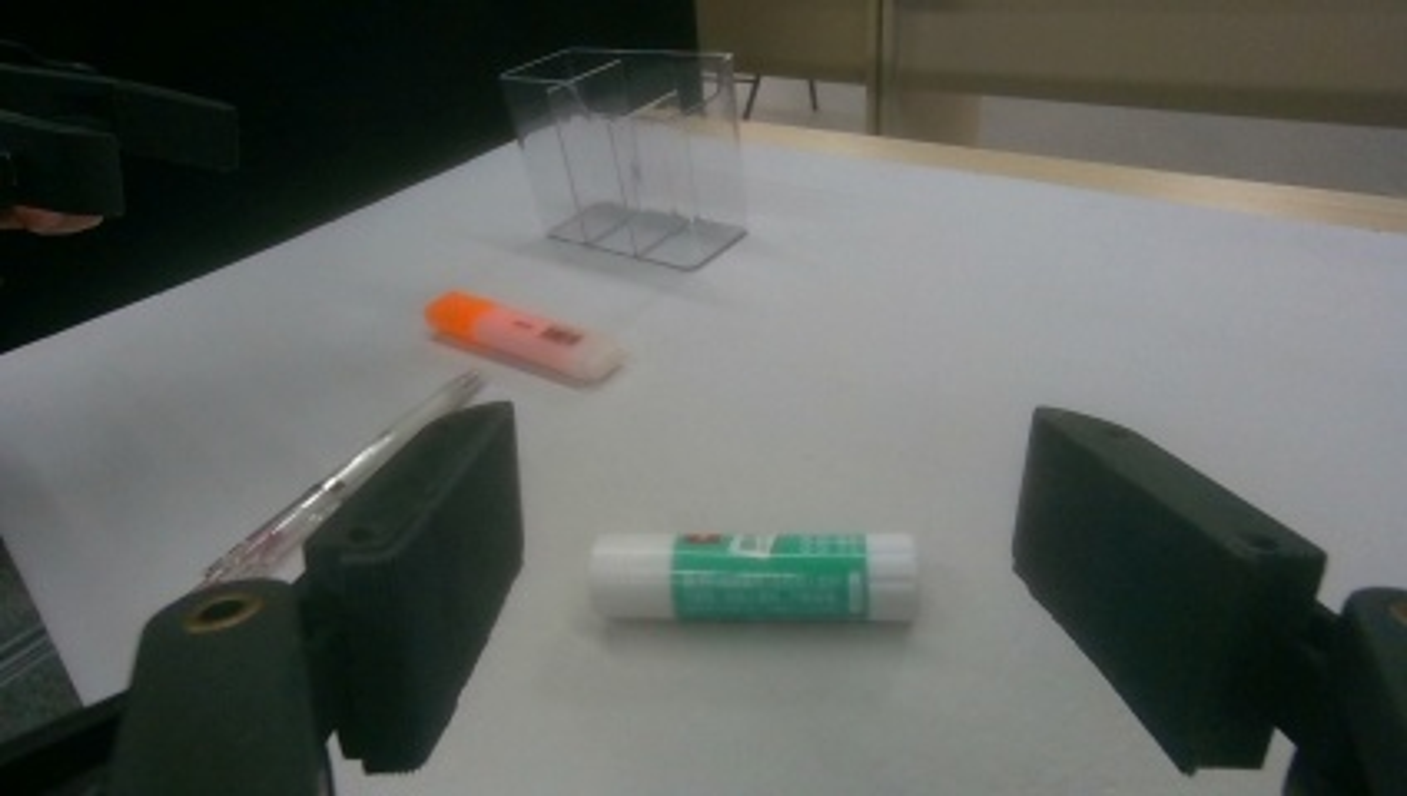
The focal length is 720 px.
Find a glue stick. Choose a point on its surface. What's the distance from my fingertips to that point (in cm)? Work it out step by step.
Where the fingertips would meet: pixel (759, 440), depth ≈ 11.2 cm
Glue stick: pixel (701, 575), depth ≈ 21.0 cm
Ahead = object depth - fingertip depth = 21.0 - 11.2 = 9.8 cm
Right of the fingertips ≈ -0.9 cm
Down from the fingertips ≈ 4.5 cm
Total distance = √(ahead² + right² + down²) = √(9.8² + (-0.9)² + 4.5²) = 10.8 cm
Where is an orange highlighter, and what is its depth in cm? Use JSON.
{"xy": [572, 353], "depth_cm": 33.3}
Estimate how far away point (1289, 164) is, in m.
1.378
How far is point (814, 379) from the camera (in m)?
0.316
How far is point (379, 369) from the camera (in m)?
0.366
